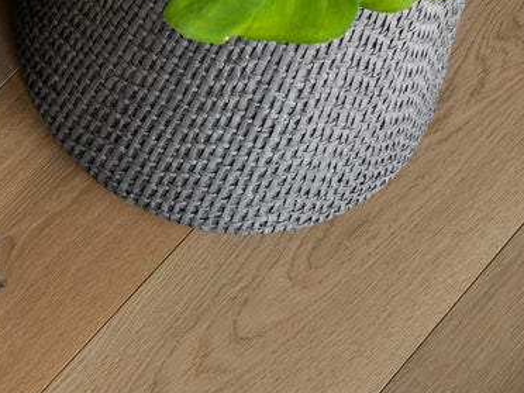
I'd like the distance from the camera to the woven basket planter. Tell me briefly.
Roughly 1.91 meters.
